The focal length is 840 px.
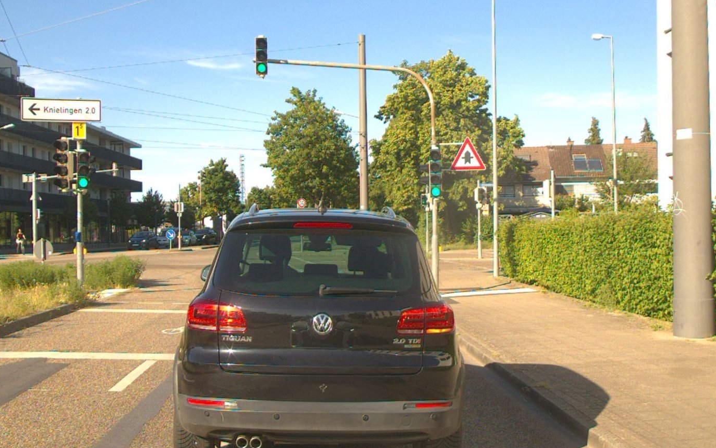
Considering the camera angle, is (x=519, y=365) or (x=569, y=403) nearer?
(x=569, y=403)

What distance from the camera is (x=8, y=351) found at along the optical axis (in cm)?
1038

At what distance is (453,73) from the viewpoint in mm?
50025

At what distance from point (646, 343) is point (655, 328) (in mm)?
1457

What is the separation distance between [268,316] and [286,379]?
412 mm

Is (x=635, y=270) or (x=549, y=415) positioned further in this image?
(x=635, y=270)

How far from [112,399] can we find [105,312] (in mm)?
7943

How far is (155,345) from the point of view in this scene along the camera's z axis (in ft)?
36.2

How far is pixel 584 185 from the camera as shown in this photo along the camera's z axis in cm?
7300

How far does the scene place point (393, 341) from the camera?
15.5ft

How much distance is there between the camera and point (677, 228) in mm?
11305

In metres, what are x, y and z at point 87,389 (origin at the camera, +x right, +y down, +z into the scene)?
(-2.58, 1.51, 7.93)

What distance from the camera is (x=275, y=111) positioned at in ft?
225

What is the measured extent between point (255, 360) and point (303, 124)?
210 ft

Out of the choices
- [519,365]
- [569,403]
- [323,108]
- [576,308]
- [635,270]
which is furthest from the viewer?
[323,108]

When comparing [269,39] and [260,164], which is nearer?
[269,39]

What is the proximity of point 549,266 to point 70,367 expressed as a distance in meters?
12.5

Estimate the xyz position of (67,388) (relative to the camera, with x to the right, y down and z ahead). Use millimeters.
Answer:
(-2813, 1513, 8031)

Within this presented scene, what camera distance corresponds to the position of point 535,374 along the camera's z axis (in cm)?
859

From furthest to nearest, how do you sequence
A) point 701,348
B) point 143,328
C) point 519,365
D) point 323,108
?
point 323,108 → point 143,328 → point 701,348 → point 519,365

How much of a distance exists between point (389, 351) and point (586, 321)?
8959 millimetres

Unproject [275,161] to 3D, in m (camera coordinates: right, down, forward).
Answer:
(-6.56, -4.71, 66.46)

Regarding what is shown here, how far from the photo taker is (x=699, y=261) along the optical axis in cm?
1085
